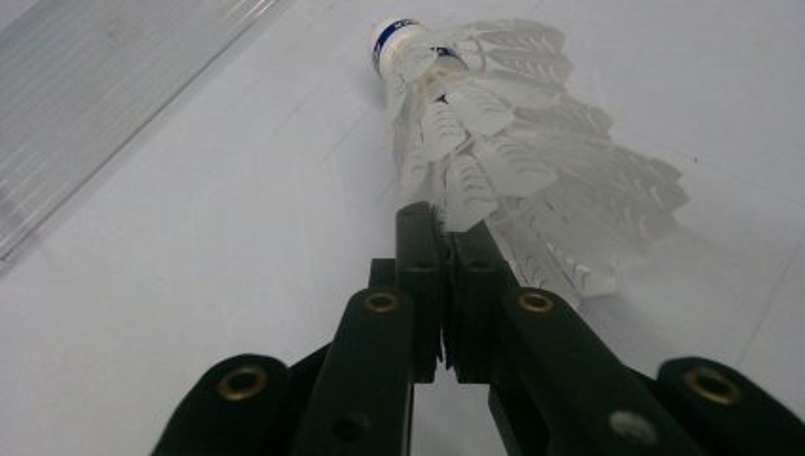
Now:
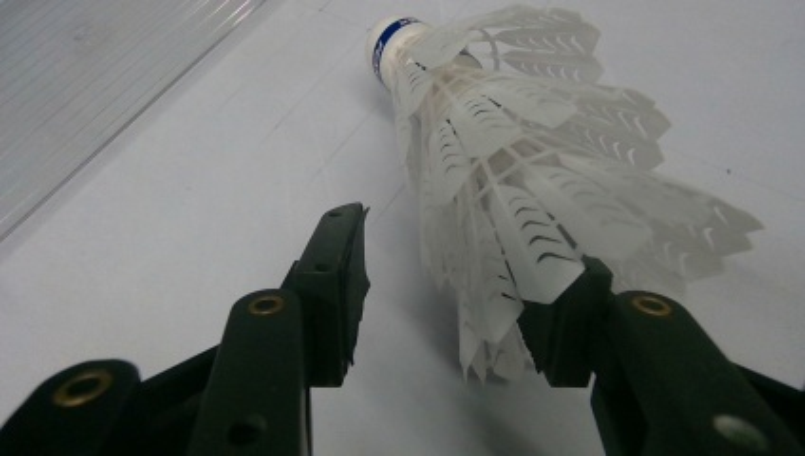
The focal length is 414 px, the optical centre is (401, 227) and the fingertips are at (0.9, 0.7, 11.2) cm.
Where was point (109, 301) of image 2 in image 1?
[140, 273]
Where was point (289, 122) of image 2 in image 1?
[300, 112]
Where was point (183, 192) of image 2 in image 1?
[206, 176]
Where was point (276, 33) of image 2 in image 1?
[289, 29]
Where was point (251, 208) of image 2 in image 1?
[267, 191]
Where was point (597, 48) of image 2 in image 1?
[564, 47]
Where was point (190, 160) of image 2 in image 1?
[212, 147]
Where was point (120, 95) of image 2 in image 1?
[149, 87]
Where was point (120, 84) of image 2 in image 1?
[149, 77]
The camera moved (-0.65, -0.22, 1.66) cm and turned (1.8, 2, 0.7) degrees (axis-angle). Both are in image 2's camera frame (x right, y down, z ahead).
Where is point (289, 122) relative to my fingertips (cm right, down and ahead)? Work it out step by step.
In image 1: (300, 112)
Lens distortion: small
With the camera's turn undone = (300, 112) rotated by (-1.8, -2, -0.7) degrees = (284, 126)
Shift in x = 284 - 289 = -5 px, too small to triangulate
Depth: about 16.5 cm
Right of the camera = (x - centre x) * depth / focal length = (289 - 401) * 16.5 / 414 = -4.5 cm
Down from the camera = (y - centre y) * depth / focal length = (122 - 227) * 16.5 / 414 = -4.2 cm
Offset = (right, down, depth) - fingertips = (-4.5, -4.2, 16.5) - (0.9, 0.7, 11.2) = (-5.4, -4.9, 5.3) cm
Would closing now pinch that exact spot? no
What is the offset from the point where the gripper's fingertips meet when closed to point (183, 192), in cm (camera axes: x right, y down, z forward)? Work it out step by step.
In image 1: (206, 176)
Lens distortion: small
With the camera's turn undone = (206, 176) rotated by (-1.8, -2, -0.7) degrees = (188, 191)
Shift in x = 188 - 183 = 5 px, too small to triangulate
Depth: about 15.9 cm
Right of the camera = (x - centre x) * depth / focal length = (183 - 401) * 15.9 / 414 = -8.4 cm
Down from the camera = (y - centre y) * depth / focal length = (192 - 227) * 15.9 / 414 = -1.3 cm
Offset = (right, down, depth) - fingertips = (-8.4, -1.3, 15.9) - (0.9, 0.7, 11.2) = (-9.3, -2.0, 4.7) cm
Would closing now pinch that exact spot? no
